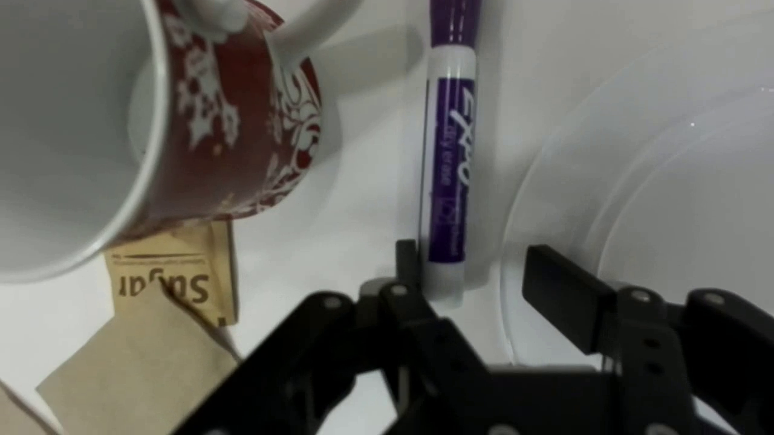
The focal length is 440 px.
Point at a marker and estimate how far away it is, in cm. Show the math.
Position in the image: (450, 106)
Opposite edges: (424, 150), (472, 153)
Span in the image = √((472 - 424)² + (153 - 150)²) = 48 px
Actual span ≈ 1.6 cm
Distance = focal length · actual span / span in the image = 440 · 1.6 / 48 = 14.7 cm
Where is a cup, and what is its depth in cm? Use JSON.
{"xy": [159, 89], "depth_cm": 8.5}
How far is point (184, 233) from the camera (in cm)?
19.5
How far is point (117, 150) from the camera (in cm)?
17.5
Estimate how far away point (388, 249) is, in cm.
18.1
